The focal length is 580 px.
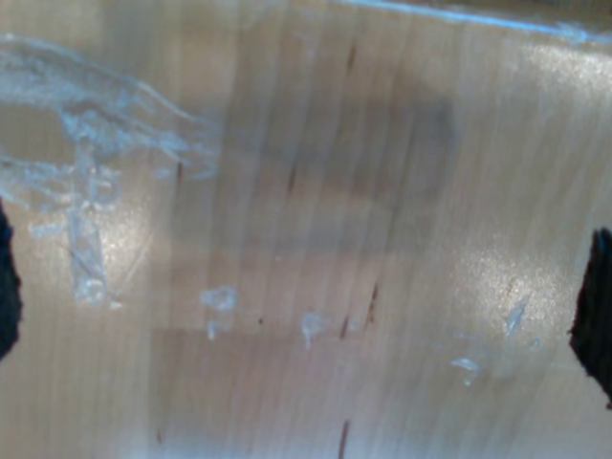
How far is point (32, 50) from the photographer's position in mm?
95

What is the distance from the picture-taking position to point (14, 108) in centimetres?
9.9

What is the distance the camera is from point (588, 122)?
107 mm

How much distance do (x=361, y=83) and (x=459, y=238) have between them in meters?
0.037

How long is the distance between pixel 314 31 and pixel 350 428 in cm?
8.8

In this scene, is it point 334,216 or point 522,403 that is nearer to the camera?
point 334,216

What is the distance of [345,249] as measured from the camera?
115 millimetres

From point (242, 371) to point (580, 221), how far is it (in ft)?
0.249

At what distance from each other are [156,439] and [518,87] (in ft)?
0.348

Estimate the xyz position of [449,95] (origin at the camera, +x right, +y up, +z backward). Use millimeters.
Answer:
(24, 23, -103)

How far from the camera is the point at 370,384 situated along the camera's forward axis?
130mm

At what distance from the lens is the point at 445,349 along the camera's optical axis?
0.127 m

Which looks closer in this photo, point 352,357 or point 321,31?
point 321,31

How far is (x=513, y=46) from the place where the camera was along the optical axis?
0.328ft

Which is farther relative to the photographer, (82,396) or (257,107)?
(82,396)

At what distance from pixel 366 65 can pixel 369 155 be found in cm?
1.6

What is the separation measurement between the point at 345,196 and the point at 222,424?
6.1 centimetres

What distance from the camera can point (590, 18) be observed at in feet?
0.324

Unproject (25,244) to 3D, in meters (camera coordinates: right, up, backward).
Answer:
(-0.054, -0.003, -0.110)

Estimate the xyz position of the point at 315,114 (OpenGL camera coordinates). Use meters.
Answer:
(0.000, 0.020, -0.103)

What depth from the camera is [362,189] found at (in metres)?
0.110
